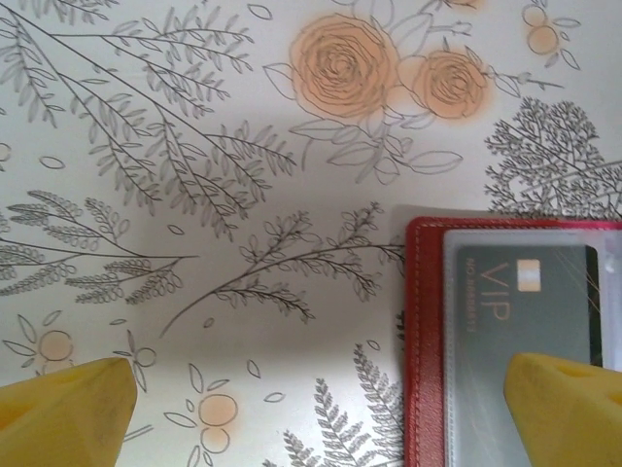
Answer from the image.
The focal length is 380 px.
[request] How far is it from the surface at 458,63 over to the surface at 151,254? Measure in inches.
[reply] 5.2in or so.
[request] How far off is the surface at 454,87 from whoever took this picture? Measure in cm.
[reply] About 14.3cm from the camera.
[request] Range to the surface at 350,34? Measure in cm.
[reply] It's about 14.0cm away.
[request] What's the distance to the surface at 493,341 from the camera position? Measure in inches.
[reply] Roughly 5.2in.
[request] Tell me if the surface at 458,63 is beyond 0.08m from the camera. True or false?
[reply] true
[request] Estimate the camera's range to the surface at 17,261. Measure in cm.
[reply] About 12.5cm.
